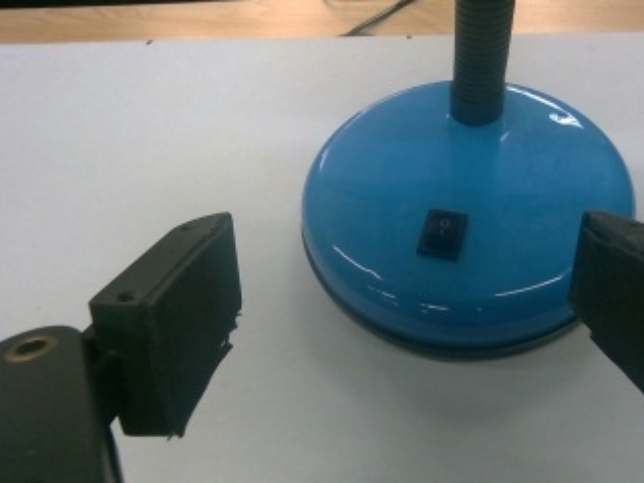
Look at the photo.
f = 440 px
the black rocker switch measured width: 1.5 cm
